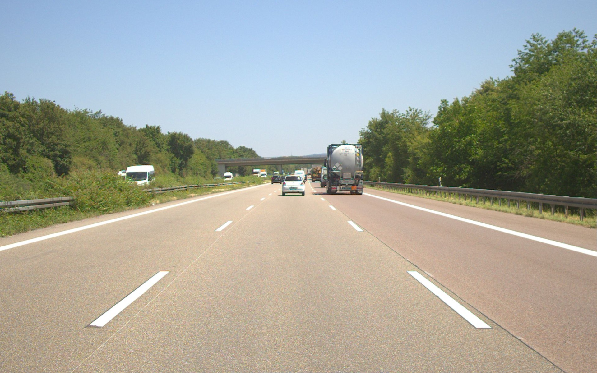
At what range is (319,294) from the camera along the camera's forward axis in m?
13.5

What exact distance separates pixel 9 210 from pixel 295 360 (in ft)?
74.6

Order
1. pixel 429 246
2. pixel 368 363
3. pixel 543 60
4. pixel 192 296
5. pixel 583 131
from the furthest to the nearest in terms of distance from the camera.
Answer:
pixel 543 60 > pixel 583 131 > pixel 429 246 > pixel 192 296 > pixel 368 363

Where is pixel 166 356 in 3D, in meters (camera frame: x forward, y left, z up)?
(8.98, 1.10, -1.46)

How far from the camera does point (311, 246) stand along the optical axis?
72.6 feet

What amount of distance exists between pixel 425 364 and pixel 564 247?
1415 centimetres

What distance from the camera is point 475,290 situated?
13874mm

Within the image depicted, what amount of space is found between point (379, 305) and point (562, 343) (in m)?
3.20

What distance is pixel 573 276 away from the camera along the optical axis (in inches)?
631

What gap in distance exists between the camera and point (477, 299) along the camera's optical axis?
12.9 metres

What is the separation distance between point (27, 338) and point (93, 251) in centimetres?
1078

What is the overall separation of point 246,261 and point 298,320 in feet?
23.8

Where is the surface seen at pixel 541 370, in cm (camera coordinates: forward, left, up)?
(825, -190, -145)

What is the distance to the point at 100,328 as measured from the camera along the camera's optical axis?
1043cm

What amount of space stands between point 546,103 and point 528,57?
24582 millimetres

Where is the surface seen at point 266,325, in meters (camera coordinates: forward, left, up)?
(10.70, 0.30, -1.43)

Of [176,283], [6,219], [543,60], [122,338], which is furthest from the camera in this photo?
[543,60]

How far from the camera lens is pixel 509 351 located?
9179mm

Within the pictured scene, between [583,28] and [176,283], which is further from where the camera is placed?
[583,28]

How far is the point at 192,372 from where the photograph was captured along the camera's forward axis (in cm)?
814

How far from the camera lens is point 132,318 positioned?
36.4 feet

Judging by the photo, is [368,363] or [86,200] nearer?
[368,363]

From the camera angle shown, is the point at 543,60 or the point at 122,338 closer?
the point at 122,338
